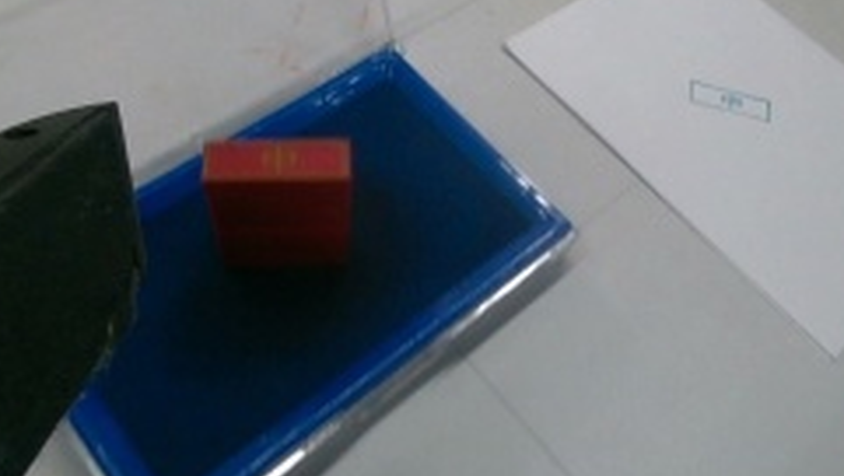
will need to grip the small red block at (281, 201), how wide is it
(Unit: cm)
3.3 centimetres.
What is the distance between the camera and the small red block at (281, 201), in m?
0.178 metres.
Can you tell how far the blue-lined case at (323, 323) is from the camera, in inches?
7.6 inches.
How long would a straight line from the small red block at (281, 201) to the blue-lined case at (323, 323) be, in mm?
35 millimetres.
